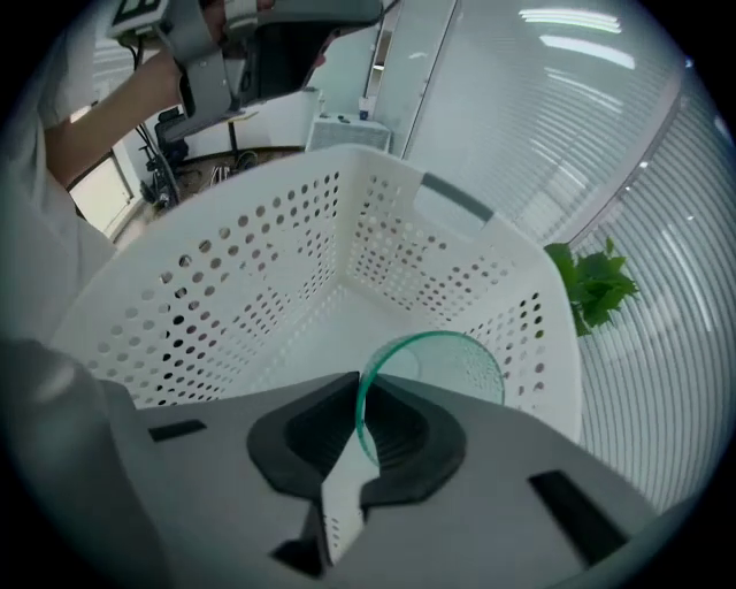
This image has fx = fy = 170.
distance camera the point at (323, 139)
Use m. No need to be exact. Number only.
1.05
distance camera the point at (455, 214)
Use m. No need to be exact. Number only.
0.65
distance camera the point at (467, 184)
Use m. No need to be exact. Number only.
0.59
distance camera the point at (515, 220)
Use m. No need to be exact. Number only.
0.43
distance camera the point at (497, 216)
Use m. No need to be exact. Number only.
0.16
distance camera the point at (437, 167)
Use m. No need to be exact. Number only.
0.74
